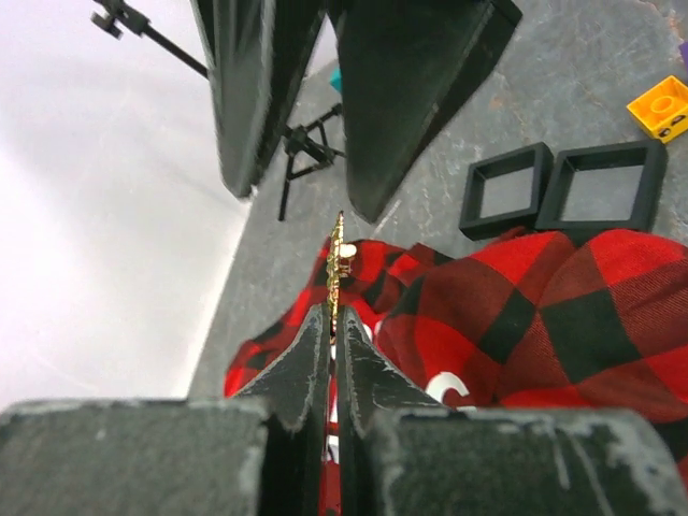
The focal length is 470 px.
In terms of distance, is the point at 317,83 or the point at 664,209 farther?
the point at 317,83

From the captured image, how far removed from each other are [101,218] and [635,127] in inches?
24.41

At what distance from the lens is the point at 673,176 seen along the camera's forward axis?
0.305 metres

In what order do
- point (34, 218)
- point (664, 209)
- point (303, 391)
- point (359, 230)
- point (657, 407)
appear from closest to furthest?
point (303, 391), point (657, 407), point (664, 209), point (359, 230), point (34, 218)

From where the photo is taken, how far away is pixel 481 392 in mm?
224

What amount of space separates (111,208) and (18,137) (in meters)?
0.135

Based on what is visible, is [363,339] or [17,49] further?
[17,49]

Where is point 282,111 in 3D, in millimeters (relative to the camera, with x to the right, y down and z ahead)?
(-16, -38, 120)

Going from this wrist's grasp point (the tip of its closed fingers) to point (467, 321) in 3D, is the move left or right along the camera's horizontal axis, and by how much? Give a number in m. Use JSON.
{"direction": "right", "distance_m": 0.061}

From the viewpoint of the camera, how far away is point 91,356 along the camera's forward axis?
0.597 meters

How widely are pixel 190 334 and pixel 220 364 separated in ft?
0.343

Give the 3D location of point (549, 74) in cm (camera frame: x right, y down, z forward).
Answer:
(18.8, -16.8, 42.3)

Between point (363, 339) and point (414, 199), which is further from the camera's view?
point (414, 199)

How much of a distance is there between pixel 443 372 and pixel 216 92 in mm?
153

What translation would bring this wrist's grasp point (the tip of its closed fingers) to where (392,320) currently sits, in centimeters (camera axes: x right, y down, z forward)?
(2.6, 1.1, 7.3)

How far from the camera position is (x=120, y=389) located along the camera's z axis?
0.615 m

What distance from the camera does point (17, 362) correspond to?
0.543m

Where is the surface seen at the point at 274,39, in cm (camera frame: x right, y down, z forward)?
(-1.6, -5.2, 10.9)

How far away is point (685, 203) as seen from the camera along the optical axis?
29.2 cm

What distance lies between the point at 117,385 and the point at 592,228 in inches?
23.19

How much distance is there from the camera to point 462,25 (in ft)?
0.463

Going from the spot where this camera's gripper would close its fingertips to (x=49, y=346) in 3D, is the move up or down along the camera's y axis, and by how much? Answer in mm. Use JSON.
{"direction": "down", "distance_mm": 91}

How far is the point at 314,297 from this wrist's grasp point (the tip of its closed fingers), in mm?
307

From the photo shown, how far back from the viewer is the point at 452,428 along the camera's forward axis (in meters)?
0.033

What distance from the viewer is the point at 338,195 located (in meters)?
0.592

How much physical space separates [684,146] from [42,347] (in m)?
0.674

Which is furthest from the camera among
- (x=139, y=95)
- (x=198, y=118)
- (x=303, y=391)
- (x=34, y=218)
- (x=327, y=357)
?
(x=198, y=118)
